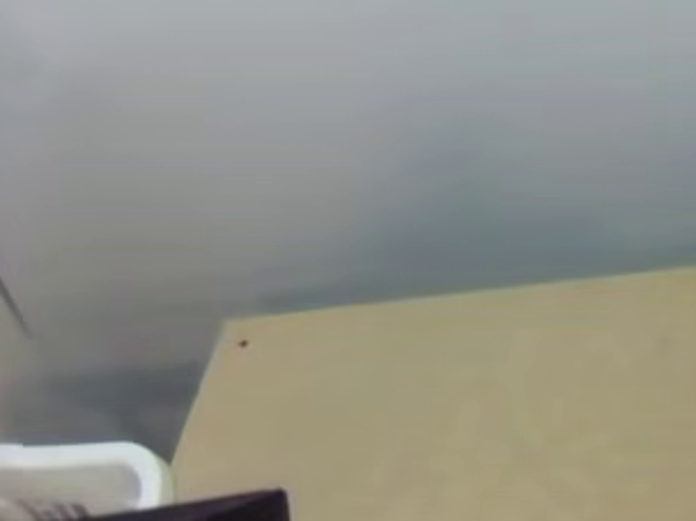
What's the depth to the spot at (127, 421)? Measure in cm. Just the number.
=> 93.7
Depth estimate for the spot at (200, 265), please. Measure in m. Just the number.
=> 0.739
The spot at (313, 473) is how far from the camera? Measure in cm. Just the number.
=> 44.5
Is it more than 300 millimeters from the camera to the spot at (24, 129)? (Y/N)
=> Y
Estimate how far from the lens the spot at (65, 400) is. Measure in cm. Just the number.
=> 94.6
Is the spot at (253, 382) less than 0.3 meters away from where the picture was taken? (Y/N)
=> N
